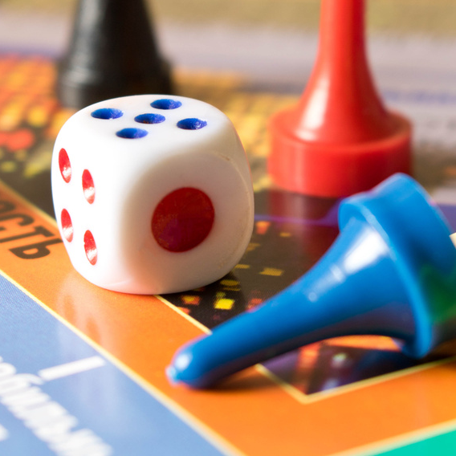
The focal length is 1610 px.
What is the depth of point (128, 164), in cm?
12.7
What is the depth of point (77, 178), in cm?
13.0
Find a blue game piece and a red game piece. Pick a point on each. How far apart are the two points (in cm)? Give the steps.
Blue game piece: pixel (356, 291), depth ≈ 11.9 cm
Red game piece: pixel (339, 102), depth ≈ 15.0 cm
Difference in the image plane ≈ 1.5 cm
Depth difference = 15.0 - 11.9 = 3.1 cm
Distance = sqrt(difference in the image plane^2 + depth difference^2) = sqrt(1.5^2 + 3.1^2) = 3.4 cm
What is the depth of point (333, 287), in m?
0.12
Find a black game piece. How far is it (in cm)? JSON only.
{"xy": [111, 8], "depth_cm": 17.0}
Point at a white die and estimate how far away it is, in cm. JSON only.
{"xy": [151, 193], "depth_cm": 12.7}
